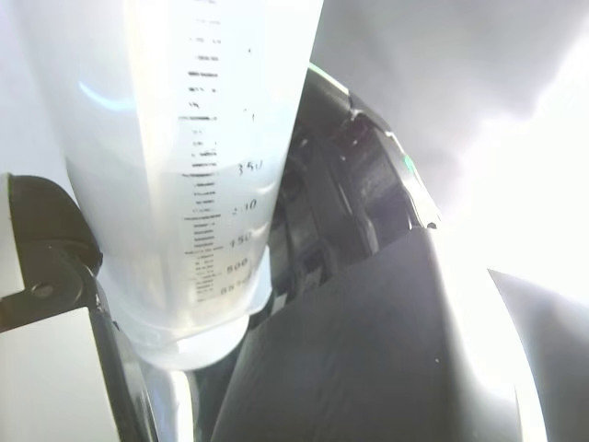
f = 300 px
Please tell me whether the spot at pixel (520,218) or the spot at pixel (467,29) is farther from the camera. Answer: spot at pixel (520,218)
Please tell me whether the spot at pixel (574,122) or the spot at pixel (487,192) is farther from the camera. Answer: spot at pixel (487,192)
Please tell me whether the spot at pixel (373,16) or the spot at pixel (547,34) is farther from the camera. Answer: spot at pixel (373,16)
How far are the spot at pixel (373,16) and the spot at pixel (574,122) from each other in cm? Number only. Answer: 20.5
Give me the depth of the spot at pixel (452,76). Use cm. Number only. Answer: 27.3
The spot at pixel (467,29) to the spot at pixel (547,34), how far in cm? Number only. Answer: 6.1
